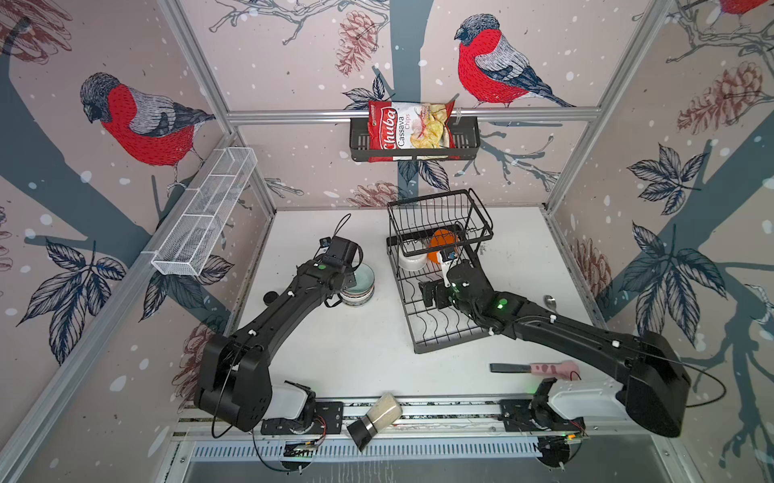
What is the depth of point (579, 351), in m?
0.480
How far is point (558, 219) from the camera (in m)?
1.253
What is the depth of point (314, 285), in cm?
56.5
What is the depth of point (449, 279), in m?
0.620
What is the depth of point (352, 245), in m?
0.694
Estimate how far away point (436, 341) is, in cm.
85.4
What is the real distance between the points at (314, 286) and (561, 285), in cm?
85.1
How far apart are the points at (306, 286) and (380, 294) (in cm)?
44.5
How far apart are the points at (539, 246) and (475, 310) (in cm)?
63.9
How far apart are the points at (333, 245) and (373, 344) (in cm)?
37.1
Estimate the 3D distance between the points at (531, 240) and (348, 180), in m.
0.751
